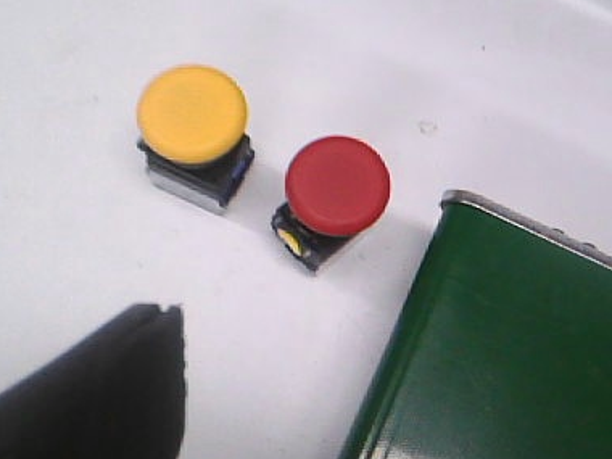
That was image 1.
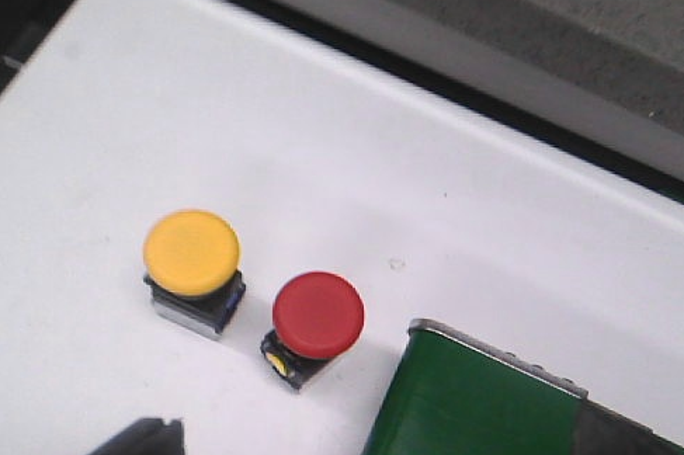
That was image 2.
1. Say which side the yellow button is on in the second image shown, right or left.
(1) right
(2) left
2
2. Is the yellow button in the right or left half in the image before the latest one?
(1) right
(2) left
2
